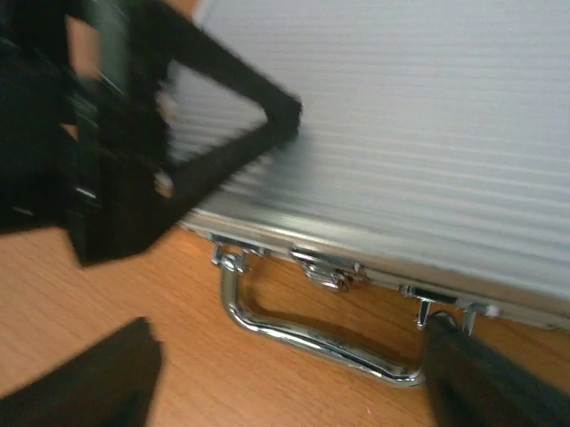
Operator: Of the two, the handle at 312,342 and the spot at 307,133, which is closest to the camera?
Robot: That's the spot at 307,133.
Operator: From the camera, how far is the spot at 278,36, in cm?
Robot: Around 16.3 cm.
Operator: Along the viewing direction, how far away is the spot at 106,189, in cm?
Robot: Estimated at 8.2 cm.
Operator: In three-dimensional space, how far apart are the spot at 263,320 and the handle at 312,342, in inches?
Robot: About 1.1 in, straight-line.
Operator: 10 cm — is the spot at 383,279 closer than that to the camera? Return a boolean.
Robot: False
